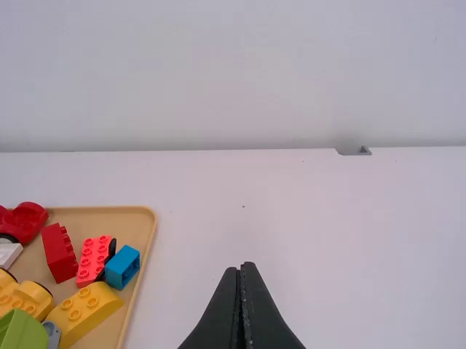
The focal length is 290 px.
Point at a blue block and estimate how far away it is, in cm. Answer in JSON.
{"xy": [121, 267], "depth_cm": 28.3}
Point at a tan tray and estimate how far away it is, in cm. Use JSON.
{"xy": [132, 225], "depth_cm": 37.3}
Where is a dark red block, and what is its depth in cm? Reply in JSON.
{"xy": [60, 256], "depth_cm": 29.1}
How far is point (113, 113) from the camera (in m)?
0.544
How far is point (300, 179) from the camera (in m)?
0.470
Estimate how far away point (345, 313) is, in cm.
27.7
